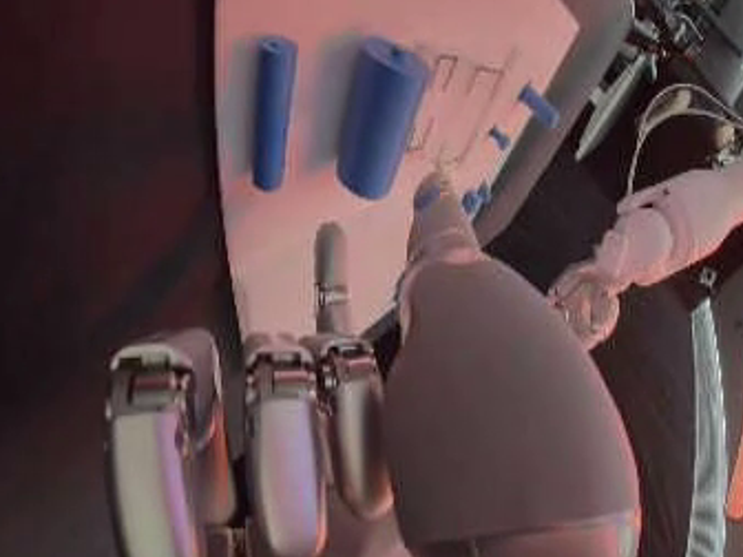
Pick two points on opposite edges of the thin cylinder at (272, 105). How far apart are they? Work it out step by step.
True span: about 4.8 cm
Edges: (265, 191), (278, 39)
Apparent span = sqrt((278 - 265)^2 + (191 - 39)^2) = 153 px
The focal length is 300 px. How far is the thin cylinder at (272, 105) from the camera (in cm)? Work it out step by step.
Distance from the camera = focal length * true span / apparent span = 300 * 4.8 / 153 = 9.4 cm
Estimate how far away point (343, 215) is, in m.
0.198
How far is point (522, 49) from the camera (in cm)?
21.1
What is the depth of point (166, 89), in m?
0.073
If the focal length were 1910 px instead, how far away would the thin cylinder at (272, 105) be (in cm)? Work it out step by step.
Distance from the camera = focal length * true span / apparent span = 1910 * 4.8 / 153 = 59.9 cm
